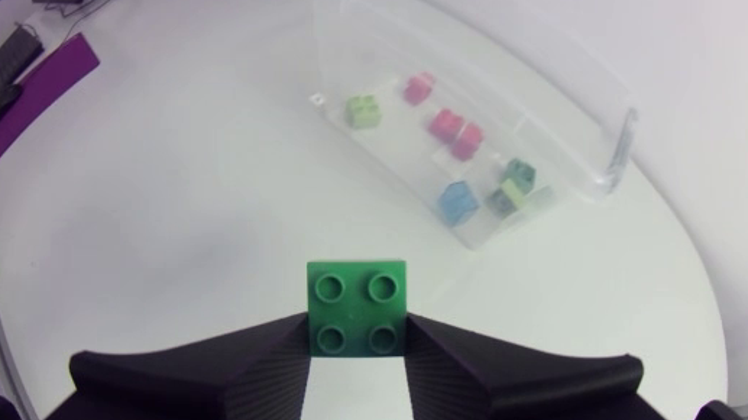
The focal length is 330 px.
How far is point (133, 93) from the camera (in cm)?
35.3
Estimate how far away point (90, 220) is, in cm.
27.3
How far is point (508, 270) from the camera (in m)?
0.313
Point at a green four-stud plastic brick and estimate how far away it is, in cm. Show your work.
Pixel: (356, 288)
Edge pixels: (309, 310), (406, 308)
Size in pixels = √((406 − 309)² + (310 − 308)²) = 97 px
Real size ≈ 2.9 cm
Distance = focal length × real size / size in pixels = 330 × 2.9 / 97 = 9.9 cm
